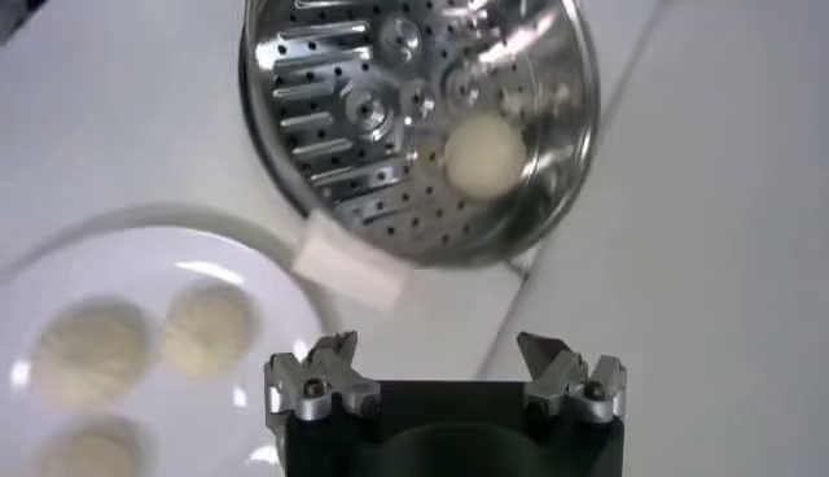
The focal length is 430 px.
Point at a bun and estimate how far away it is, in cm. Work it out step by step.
Position in the image: (485, 156)
Endpoints: (456, 128), (514, 187)
Size in the image = sqrt((514 - 456)**2 + (187 - 128)**2) = 83 px
Physical size ~ 7.6 cm
Distance = focal length * physical size / size in the image = 430 * 7.6 / 83 = 39.4 cm
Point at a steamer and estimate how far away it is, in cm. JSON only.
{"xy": [389, 143], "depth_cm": 36.6}
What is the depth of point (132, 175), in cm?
40.8
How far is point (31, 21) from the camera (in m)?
0.381
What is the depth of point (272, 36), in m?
0.325
